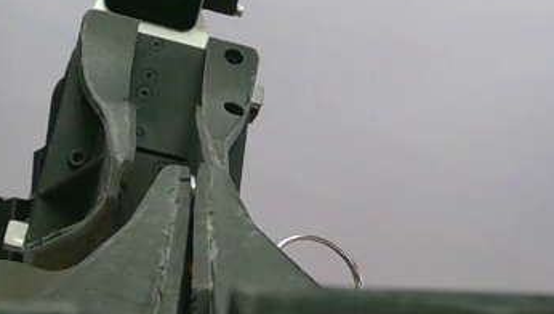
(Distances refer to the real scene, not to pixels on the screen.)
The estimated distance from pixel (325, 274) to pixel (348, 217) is 7.2 cm.
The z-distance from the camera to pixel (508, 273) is 89.6 cm.
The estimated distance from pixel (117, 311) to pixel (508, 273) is 88.1 cm.
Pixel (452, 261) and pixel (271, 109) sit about 29.3 cm from each other.
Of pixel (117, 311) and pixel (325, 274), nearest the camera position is pixel (117, 311).
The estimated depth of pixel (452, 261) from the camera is 87.1 cm.
